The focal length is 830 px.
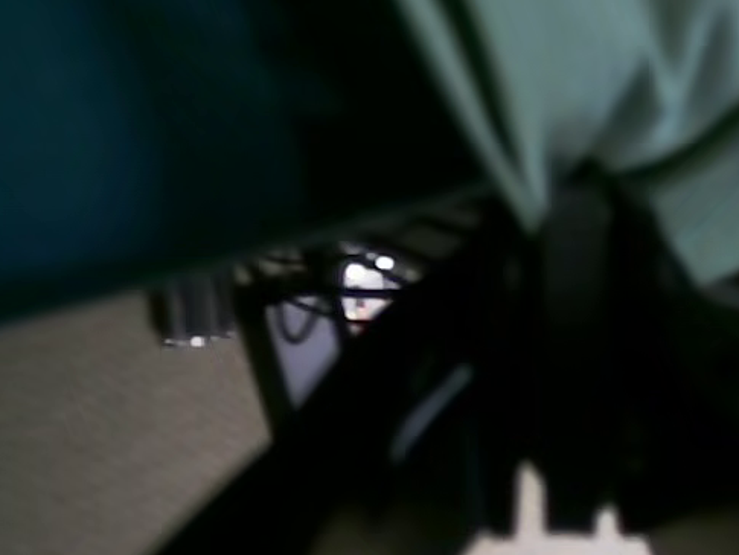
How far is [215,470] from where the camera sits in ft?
2.84

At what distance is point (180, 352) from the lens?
841 mm

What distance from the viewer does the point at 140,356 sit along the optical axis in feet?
2.73

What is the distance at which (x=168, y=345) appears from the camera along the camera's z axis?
32.52 inches

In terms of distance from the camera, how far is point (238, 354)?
2.812ft

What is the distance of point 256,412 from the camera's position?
0.87m
